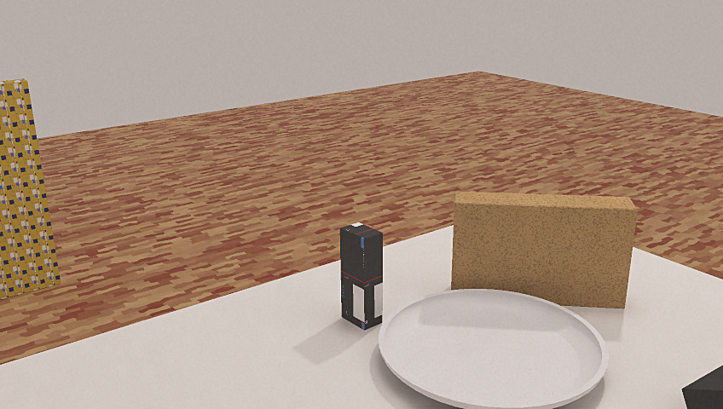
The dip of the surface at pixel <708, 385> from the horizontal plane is 27°.
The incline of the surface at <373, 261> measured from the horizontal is 90°.
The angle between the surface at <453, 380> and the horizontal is 0°.
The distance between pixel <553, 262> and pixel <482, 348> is 11.2 cm.
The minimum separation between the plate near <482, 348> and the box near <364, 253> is 1.3 cm.
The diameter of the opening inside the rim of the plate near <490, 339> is 16.2 cm.
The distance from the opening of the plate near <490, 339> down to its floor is 1.3 cm.
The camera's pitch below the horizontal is 20°.
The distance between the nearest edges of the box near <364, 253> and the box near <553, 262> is 7.4 cm.
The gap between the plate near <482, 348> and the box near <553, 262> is 0.8 cm.
